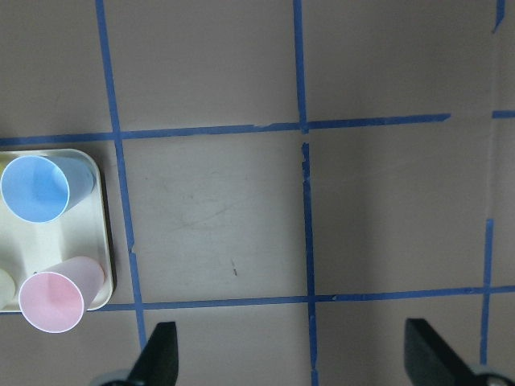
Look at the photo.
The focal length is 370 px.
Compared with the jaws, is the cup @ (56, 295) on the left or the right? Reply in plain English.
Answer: The lateral correction needed for the cup @ (56, 295) is to the left.
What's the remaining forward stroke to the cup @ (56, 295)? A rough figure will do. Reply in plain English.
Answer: The forward offset of the cup @ (56, 295) from the gripper's fingertips along the tool axis is 308 mm.
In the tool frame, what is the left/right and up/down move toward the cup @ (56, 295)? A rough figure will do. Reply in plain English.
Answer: The alignment correction needed for the cup @ (56, 295) in the gripper's own frame is 277 mm left and 109 mm down.
